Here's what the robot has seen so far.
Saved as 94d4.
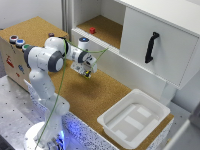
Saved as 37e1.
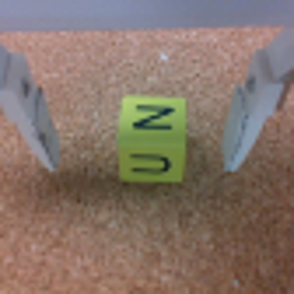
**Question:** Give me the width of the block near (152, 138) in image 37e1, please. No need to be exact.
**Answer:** 0.03 m

